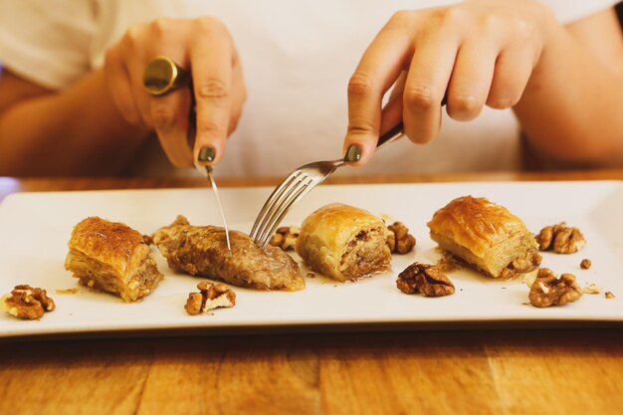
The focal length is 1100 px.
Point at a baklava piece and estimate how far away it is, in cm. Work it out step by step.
Position in the image: (222, 263)
Endpoints: (152, 237), (304, 281)
Size in pixels = sqrt((304 - 152)^2 + (281 - 237)^2) = 158 px
Real size ≈ 7.9 cm
Distance from the camera = focal length * real size / size in pixels = 1100 * 7.9 / 158 = 55.0 cm
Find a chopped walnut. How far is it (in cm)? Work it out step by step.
Position in the image: (424, 281)
Endpoints: (398, 276), (453, 286)
Size in pixels = sqrt((453 - 398)^2 + (286 - 276)^2) = 56 px
Real size ≈ 2.7 cm
Distance from the camera = focal length * real size / size in pixels = 1100 * 2.7 / 56 = 53.0 cm
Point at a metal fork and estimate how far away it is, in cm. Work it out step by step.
Position in the image: (302, 188)
Endpoints: (250, 234), (401, 122)
Size in pixels = sqrt((401 - 250)^2 + (234 - 122)^2) = 188 px
Real size ≈ 9.9 cm
Distance from the camera = focal length * real size / size in pixels = 1100 * 9.9 / 188 = 57.9 cm
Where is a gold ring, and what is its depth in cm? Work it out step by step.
Position in the image: (163, 76)
Endpoints: (142, 79), (187, 74)
Size in pixels = sqrt((187 - 142)^2 + (79 - 74)^2) = 45 px
Real size ≈ 2.6 cm
Distance from the camera = focal length * real size / size in pixels = 1100 * 2.6 / 45 = 63.6 cm
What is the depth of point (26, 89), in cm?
86.1
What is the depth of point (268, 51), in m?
0.775
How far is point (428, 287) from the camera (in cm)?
52.3
